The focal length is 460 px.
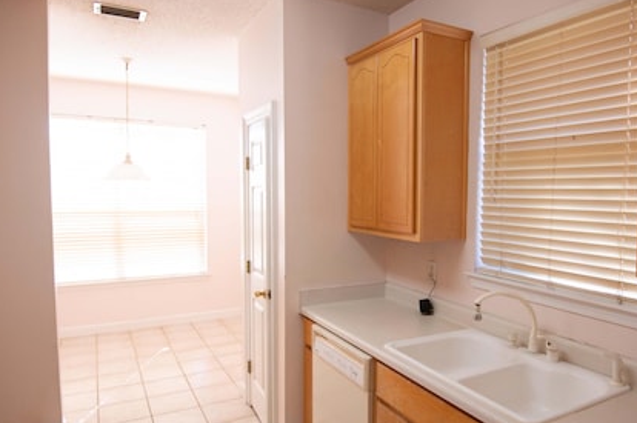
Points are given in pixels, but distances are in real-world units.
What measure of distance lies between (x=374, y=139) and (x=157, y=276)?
3.94 m

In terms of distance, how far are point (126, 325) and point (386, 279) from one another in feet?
12.1

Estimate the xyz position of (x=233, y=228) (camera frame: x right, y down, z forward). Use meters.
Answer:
(-1.03, 0.22, 5.94)

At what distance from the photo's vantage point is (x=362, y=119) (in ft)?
8.98

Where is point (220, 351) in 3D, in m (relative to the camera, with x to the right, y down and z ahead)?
(-0.95, 1.40, 4.74)

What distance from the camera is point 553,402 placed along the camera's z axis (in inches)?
66.8

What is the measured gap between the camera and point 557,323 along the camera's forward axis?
1851 millimetres

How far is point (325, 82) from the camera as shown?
2.85m

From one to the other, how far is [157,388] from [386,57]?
3.16 m

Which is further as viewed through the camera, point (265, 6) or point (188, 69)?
point (188, 69)

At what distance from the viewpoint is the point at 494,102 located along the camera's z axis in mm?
2201

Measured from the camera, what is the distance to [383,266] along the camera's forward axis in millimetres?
3053

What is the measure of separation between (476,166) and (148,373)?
3.43 meters

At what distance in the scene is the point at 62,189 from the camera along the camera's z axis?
5.27 metres

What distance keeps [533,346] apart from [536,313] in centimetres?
16

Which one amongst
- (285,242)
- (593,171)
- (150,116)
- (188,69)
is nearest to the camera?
(593,171)

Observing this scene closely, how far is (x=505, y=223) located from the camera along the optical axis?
2150mm

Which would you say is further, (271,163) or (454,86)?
(271,163)

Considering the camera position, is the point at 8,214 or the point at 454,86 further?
the point at 8,214

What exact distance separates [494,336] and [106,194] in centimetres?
463

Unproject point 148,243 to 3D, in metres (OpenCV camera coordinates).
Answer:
(-1.94, 0.38, 5.64)

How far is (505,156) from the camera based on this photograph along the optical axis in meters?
2.15

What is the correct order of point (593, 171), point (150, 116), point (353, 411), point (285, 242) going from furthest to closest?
point (150, 116)
point (285, 242)
point (353, 411)
point (593, 171)
